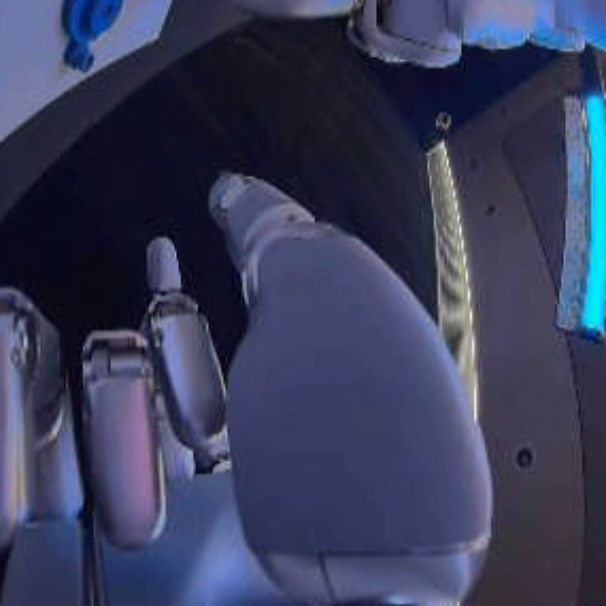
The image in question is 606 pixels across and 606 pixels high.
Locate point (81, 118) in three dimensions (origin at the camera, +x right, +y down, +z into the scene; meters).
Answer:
(-0.251, -0.182, 0.243)

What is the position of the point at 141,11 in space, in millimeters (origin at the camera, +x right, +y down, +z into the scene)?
(-151, -246, 204)

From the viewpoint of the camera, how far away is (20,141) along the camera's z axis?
0.155 m

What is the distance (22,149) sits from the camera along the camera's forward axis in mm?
164

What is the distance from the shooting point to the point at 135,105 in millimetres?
345

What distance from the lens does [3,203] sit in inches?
6.69

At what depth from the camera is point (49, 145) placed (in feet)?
0.680

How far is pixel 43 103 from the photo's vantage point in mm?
152

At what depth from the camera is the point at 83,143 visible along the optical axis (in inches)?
10.96

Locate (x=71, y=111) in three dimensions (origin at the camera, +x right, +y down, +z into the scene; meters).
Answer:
(-0.240, -0.171, 0.213)

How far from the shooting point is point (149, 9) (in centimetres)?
21.4

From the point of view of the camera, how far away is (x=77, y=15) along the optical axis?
0.397 ft
